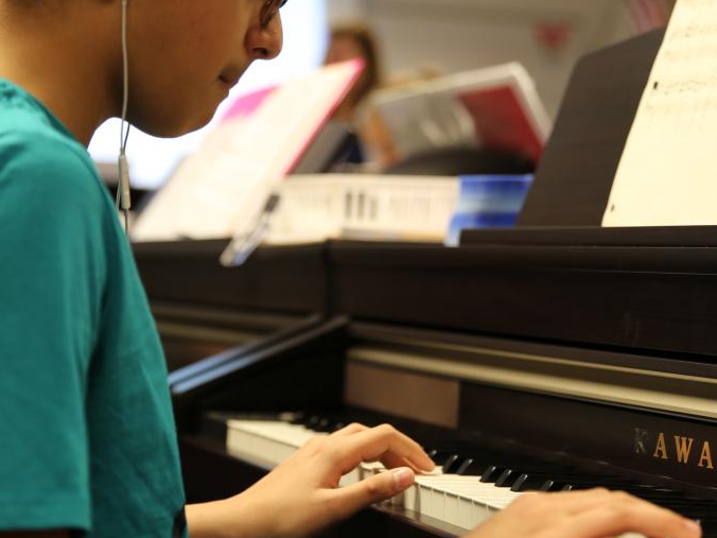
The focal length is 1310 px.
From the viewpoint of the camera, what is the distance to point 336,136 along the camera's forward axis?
10.5 feet

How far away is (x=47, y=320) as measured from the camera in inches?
33.7

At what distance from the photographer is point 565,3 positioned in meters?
8.14

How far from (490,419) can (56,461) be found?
0.84 metres

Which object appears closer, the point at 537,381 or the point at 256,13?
the point at 256,13

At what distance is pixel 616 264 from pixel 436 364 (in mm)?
439

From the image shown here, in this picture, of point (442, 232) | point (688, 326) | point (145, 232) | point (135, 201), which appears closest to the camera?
point (688, 326)

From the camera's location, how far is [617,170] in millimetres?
1603

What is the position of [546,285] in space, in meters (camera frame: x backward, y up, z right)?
(-1.49, -0.02, 0.22)

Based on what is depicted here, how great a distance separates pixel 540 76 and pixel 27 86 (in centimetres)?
725

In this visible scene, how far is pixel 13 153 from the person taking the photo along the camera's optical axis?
0.87 m

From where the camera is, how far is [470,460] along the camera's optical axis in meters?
1.42

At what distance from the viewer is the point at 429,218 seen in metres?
2.35

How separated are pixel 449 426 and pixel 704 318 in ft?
1.71

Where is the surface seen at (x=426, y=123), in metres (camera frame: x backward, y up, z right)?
(-3.47, 0.39, 0.18)

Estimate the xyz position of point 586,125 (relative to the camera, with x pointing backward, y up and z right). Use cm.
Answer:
(-174, 19, 31)

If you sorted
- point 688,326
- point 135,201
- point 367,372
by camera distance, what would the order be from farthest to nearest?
point 135,201 → point 367,372 → point 688,326

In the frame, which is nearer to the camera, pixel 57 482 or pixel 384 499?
pixel 57 482

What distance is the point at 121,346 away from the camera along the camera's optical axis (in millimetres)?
972

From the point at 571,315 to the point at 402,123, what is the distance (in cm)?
220

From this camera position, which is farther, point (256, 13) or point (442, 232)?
point (442, 232)

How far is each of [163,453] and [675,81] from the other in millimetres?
837

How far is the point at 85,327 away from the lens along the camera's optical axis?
2.95ft
